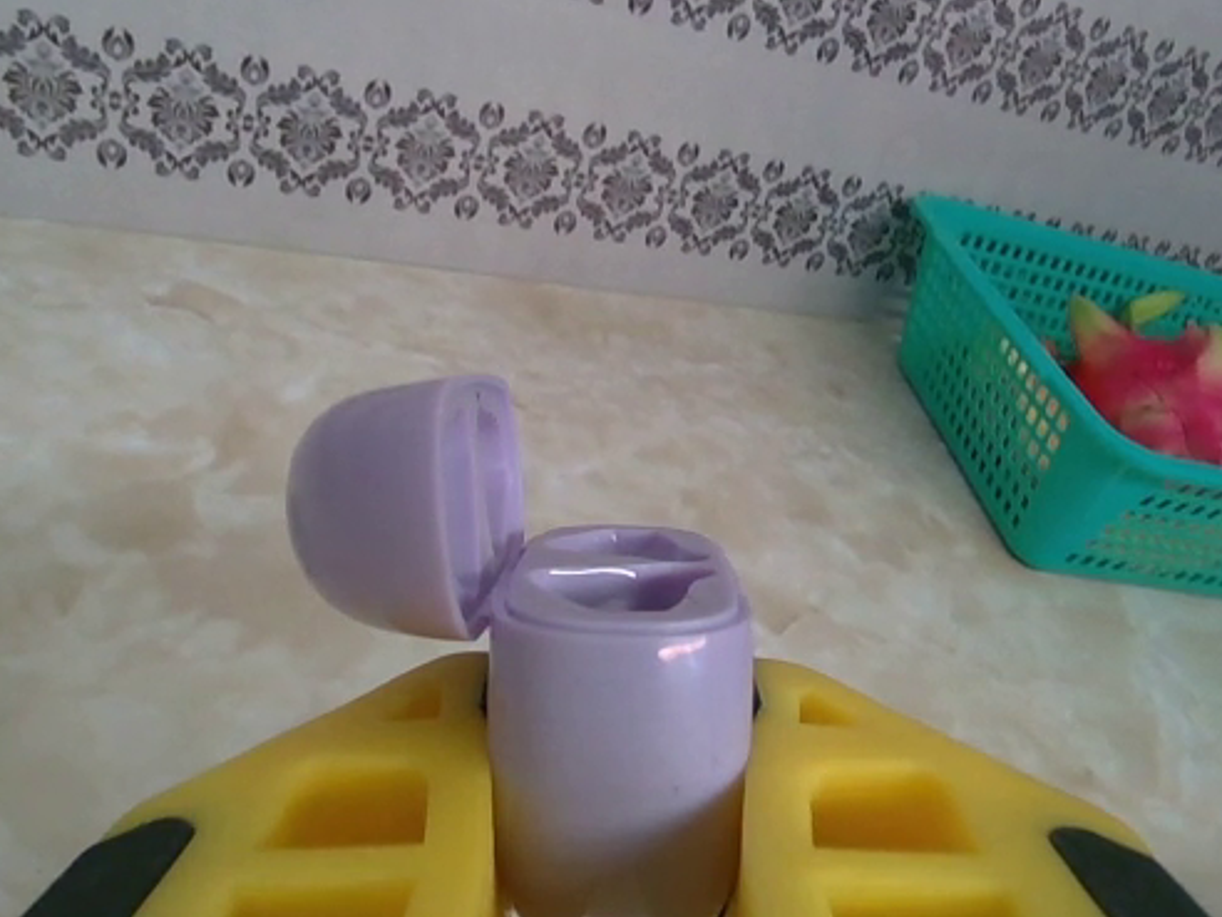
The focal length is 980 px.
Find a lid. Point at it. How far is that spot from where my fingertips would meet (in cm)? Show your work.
Where the fingertips would meet: at (620, 720), depth ≈ 9.4 cm
Lid: at (406, 485), depth ≈ 8.2 cm
Ahead = object depth - fingertip depth = 8.2 - 9.4 = -1.2 cm
Right of the fingertips ≈ -1.8 cm
Down from the fingertips ≈ -2.4 cm
Distance = sqrt(ahead^2 + right^2 + down^2) = sqrt((-1.2)^2 + (-1.8)^2 + (-2.4)^2) = 3.2 cm
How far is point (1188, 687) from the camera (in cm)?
48.1
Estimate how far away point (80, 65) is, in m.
0.45
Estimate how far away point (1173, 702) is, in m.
0.47
